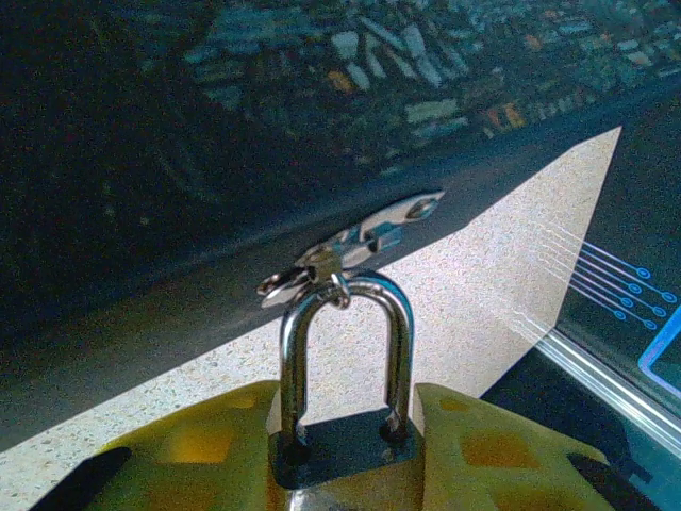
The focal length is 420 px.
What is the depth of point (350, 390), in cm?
41.0
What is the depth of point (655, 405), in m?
0.691
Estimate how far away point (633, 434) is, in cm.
70.0
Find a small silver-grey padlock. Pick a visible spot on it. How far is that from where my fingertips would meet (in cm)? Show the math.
Where the fingertips would meet: at (346, 407), depth ≈ 9.3 cm
Small silver-grey padlock: at (355, 462), depth ≈ 7.9 cm
Forward = object depth − fingertip depth = 7.9 − 9.3 = -1.4 cm
Right of the fingertips ≈ 0.2 cm
Down from the fingertips ≈ 0.5 cm
Distance = √(forward² + right² + down²) = √((-1.4)² + 0.2² + 0.5²) = 1.5 cm
